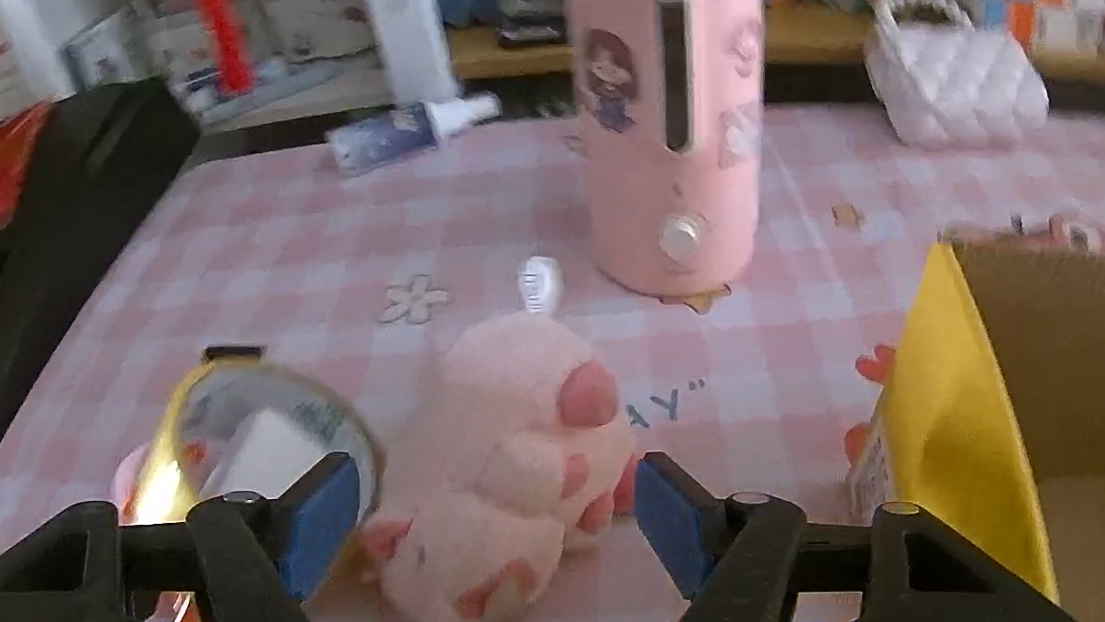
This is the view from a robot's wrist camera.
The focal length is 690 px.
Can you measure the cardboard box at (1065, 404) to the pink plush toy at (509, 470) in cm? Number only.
19.6

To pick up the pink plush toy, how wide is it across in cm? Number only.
6.4

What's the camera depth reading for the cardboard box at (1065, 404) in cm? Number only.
17.4

